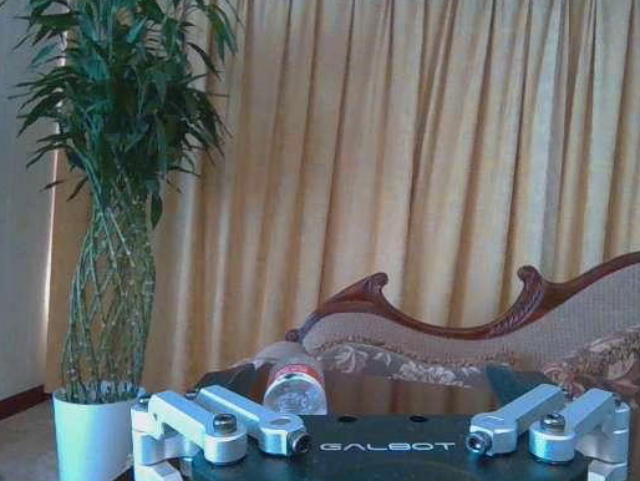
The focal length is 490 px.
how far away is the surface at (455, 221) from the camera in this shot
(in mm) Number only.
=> 2333
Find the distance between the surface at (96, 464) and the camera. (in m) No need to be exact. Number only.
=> 1.81
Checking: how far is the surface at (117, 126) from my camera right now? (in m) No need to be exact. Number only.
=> 1.81
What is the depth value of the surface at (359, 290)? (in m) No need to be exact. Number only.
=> 1.88
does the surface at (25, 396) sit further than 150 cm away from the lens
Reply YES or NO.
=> YES.
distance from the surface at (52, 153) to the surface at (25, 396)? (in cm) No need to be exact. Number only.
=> 127
